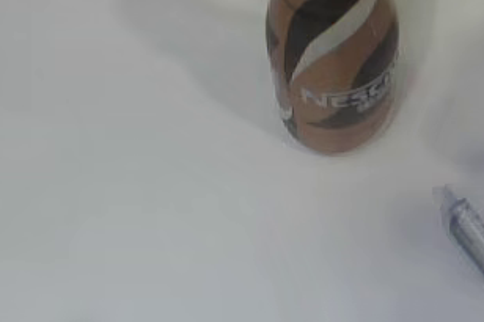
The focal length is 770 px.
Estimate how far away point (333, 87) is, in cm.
32.3
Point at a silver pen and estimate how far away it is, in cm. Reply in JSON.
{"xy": [462, 222], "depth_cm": 37.1}
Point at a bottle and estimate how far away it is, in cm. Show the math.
Pixel: (330, 18)
Endpoints: (267, 25), (398, 25)
Apparent span = 398 − 267 = 131 px
Physical span ≈ 5.3 cm
Distance = focal length × physical span ÷ apparent span = 770 × 5.3 ÷ 131 = 31.2 cm
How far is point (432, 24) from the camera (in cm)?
41.4
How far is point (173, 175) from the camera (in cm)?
38.6
